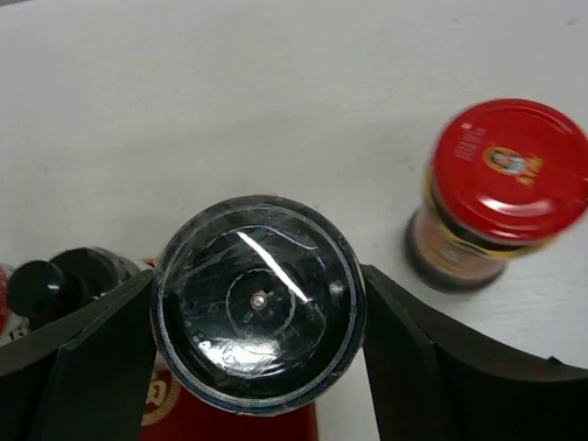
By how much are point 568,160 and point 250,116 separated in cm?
24.3

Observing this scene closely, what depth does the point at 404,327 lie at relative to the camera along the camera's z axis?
96mm

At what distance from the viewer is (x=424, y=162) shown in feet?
1.12

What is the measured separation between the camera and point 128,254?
13.56 inches

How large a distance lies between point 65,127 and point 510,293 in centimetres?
37.5

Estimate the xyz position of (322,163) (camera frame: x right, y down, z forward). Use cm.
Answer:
(2.1, -4.3, 35.1)

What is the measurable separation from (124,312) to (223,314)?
0.03 meters

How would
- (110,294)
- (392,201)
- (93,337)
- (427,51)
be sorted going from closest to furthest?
(93,337) → (110,294) → (392,201) → (427,51)

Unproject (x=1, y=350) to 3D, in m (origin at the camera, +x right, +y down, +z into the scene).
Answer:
(-0.054, 0.024, 0.082)

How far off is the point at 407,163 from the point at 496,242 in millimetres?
159

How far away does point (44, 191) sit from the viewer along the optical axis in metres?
0.37

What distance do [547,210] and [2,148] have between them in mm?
418

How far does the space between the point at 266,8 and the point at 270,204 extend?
1.071 ft

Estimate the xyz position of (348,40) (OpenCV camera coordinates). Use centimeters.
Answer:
(4.5, -15.2, 38.7)

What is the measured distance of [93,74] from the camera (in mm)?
408

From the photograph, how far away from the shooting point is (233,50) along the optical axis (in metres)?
0.40

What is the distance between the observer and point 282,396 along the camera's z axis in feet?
0.42

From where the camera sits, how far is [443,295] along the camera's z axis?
0.31 m

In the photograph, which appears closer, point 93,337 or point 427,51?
point 93,337

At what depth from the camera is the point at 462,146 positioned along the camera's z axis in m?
0.20

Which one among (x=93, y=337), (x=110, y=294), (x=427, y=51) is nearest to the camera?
(x=93, y=337)

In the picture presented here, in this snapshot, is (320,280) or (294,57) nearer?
(320,280)

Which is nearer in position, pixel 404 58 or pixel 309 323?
pixel 309 323
